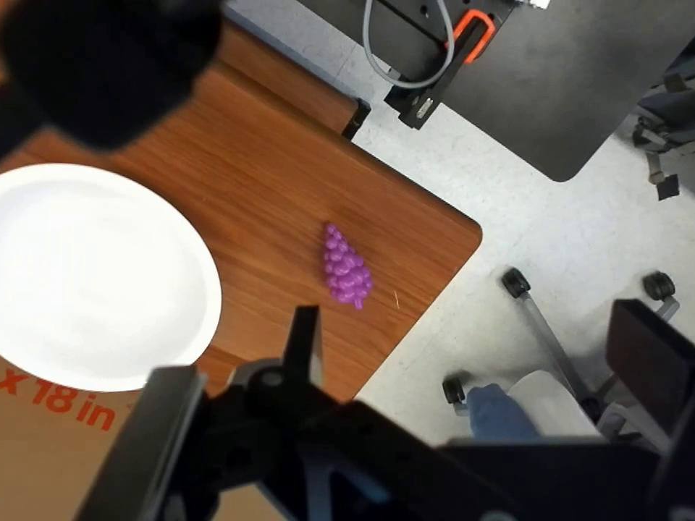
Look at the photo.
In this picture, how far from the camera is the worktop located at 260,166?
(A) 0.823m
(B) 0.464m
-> (B)
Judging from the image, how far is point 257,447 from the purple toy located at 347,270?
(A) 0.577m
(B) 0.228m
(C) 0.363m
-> (C)
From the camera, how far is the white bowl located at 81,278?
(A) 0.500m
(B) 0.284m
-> (A)
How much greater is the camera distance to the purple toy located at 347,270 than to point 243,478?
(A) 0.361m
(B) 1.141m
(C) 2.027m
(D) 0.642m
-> (A)
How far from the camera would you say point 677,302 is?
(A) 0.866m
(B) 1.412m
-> (B)
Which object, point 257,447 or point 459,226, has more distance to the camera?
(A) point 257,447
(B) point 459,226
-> (B)
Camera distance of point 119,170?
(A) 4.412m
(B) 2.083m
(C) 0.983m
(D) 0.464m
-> (D)
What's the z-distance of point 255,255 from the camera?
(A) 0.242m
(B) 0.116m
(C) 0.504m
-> (C)
